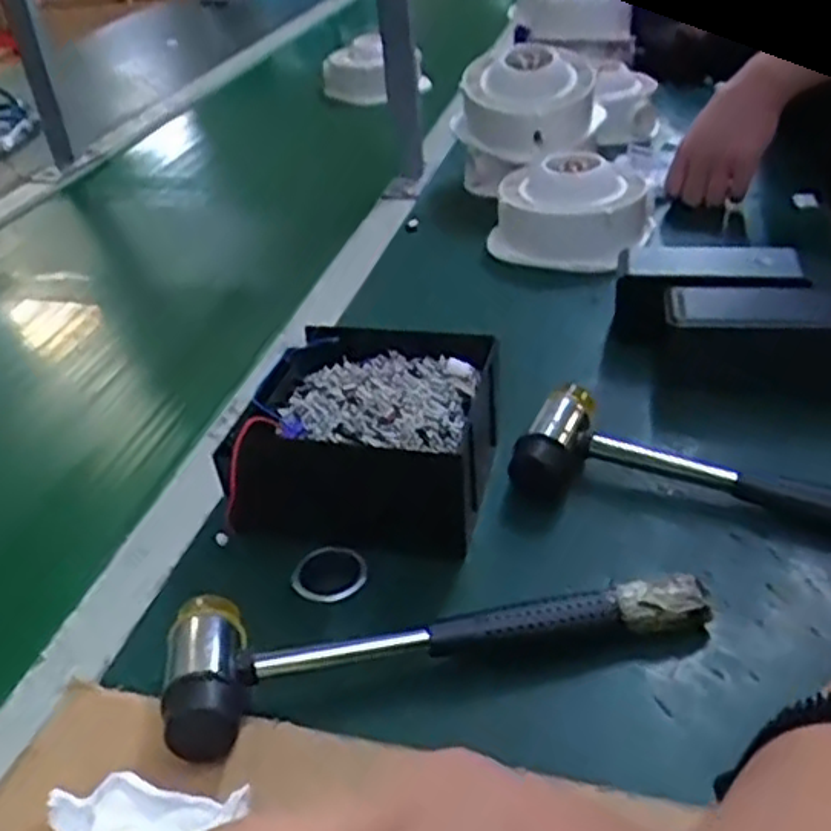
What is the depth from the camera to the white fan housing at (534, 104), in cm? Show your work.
Opposite edges: (462, 99), (595, 99)
Actual span across the line of sight ≈ 13.5 cm
Apparent span = 595 - 462 = 133 px
Focal length ≈ 870 px
Depth = focal length · actual span / apparent span = 870 · 13.5 / 133 = 88.3 cm
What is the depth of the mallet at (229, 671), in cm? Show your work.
Opposite edges: (163, 730), (698, 580)
Actual span across the line of sight ≈ 26.3 cm
Apparent span = √((698 - 163)² + (730 - 580)²) = 556 px
Depth = focal length · actual span / apparent span = 870 · 26.3 / 556 = 41.2 cm
